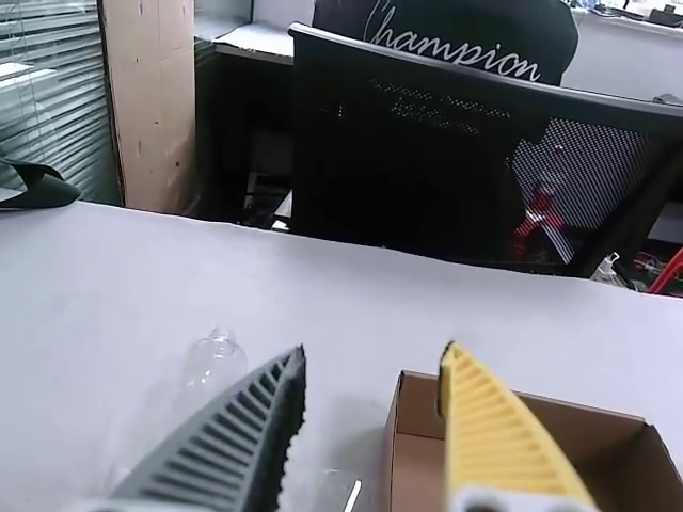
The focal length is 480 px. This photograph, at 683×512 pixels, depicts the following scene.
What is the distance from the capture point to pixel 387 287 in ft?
1.50

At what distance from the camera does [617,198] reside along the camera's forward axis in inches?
23.15

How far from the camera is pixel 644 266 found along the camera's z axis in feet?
6.59

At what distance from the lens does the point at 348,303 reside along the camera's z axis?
42.8cm

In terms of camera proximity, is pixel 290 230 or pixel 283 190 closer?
pixel 290 230

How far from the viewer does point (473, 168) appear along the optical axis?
56.6 cm

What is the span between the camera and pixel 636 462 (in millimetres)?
286

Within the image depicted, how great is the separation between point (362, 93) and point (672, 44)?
194.7 centimetres

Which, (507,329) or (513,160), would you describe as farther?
(513,160)

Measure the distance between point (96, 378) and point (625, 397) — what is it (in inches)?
15.46

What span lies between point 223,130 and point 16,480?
151.6 centimetres

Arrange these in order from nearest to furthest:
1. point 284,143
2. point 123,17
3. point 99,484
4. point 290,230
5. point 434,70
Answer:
point 99,484 → point 434,70 → point 290,230 → point 123,17 → point 284,143

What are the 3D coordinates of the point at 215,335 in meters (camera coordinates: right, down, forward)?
(-0.097, 0.060, 0.367)

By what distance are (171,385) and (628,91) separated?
85.90 inches

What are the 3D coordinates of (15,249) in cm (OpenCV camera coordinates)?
(-28.3, -0.7, 41.7)

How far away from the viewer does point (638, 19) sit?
6.096 ft

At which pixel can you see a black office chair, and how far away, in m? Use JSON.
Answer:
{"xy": [448, 149], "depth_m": 0.550}

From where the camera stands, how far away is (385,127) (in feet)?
1.77
